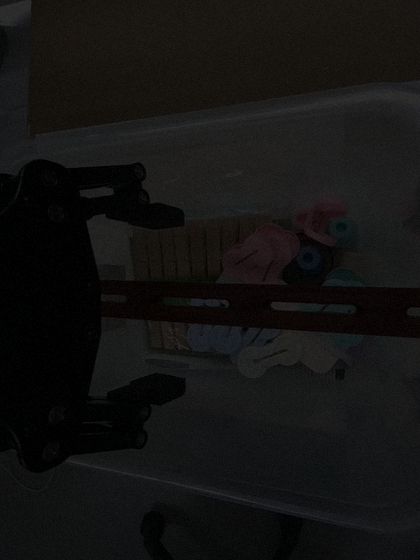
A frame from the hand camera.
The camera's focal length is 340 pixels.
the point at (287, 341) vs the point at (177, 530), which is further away The point at (177, 530) is farther.
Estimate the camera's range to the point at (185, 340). It's roughly 318 mm from the lens.
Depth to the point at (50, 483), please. About 1191 mm.
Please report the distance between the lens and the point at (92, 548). That's 1117 mm.
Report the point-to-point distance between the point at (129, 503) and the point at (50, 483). 338 mm
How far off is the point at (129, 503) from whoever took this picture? Close to 1059 mm.
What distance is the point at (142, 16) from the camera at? It's roughly 408 mm from the lens.
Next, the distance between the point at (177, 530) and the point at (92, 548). It's about 347 mm.
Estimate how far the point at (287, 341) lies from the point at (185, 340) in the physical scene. Straight line: 95 mm.
